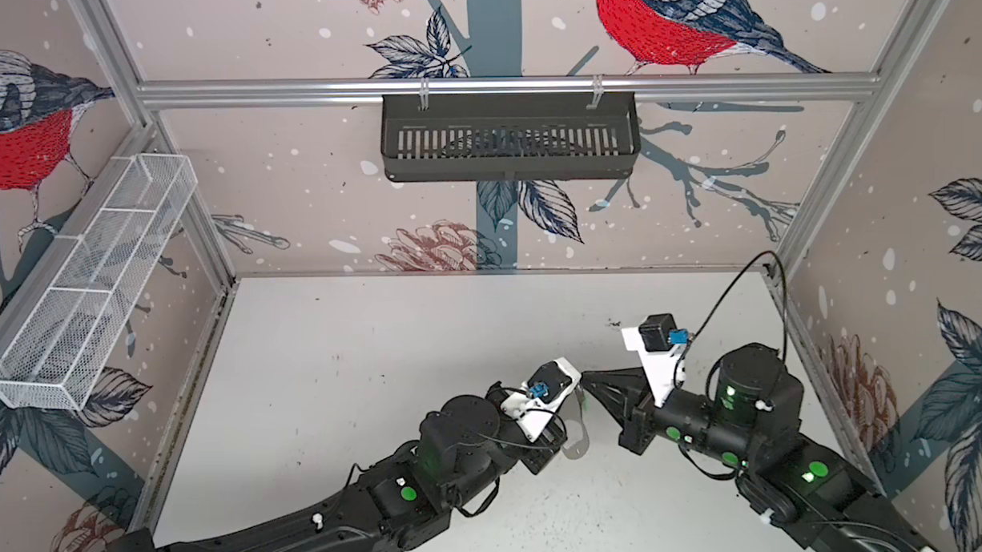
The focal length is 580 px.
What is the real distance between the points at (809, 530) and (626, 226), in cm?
80.7
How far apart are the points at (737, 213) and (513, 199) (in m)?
0.456
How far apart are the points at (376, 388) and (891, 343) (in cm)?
89.1
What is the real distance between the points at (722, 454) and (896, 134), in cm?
77.7
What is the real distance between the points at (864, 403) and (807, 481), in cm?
62.0
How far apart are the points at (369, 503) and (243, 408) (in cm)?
59.3
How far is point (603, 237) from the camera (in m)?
1.237
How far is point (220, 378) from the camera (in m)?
1.093
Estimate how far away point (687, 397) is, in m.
0.614
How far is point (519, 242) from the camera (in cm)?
124.7
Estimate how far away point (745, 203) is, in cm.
117.1
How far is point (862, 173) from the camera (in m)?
1.027
